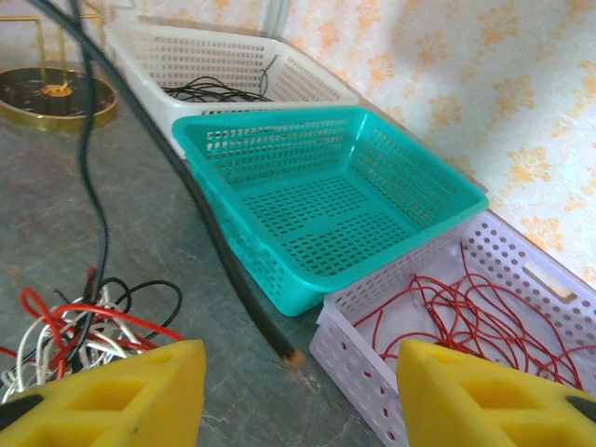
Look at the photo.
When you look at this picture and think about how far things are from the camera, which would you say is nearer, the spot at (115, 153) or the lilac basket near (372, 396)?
The lilac basket near (372, 396).
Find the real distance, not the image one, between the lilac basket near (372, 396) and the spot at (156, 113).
About 0.42 meters.
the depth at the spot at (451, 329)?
About 0.41 meters.
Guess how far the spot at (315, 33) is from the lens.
About 0.71 meters.
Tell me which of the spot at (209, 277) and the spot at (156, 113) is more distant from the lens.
The spot at (156, 113).
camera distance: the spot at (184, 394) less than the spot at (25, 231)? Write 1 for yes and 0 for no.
1
